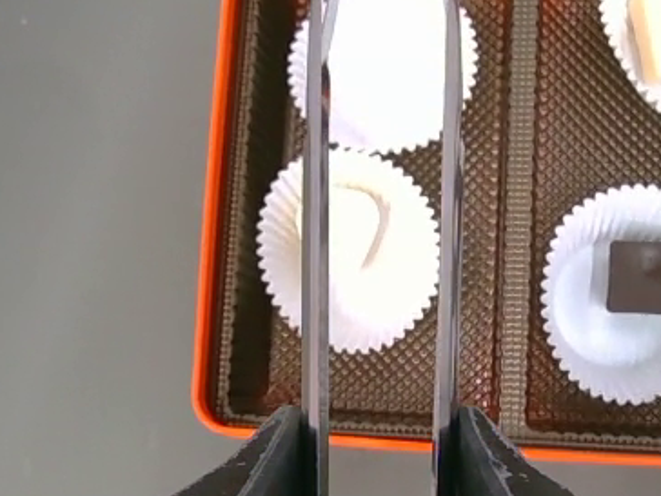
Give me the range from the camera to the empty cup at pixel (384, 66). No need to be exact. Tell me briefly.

Approximately 285 millimeters.

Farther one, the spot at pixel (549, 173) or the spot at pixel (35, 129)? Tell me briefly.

The spot at pixel (35, 129).

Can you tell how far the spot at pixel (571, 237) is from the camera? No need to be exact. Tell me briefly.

Roughly 246 millimeters from the viewpoint.

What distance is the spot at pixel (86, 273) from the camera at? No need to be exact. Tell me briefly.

Looks like 320 millimeters.

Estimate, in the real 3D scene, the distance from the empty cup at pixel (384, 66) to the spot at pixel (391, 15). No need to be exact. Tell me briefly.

It comes to 19 millimeters.

